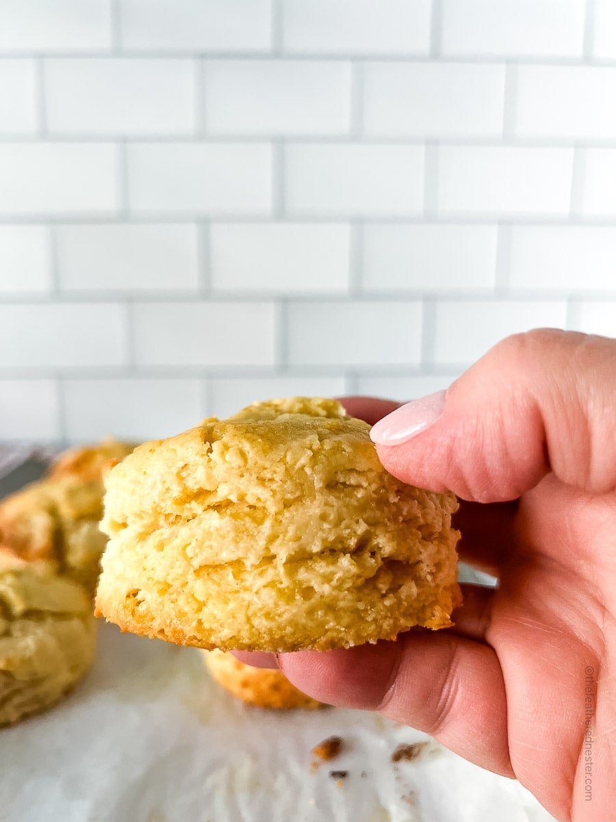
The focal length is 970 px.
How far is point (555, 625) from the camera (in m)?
0.619
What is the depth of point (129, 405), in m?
1.089
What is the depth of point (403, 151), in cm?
101.3
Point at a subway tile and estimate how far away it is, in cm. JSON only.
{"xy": [120, 95], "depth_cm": 98.6}
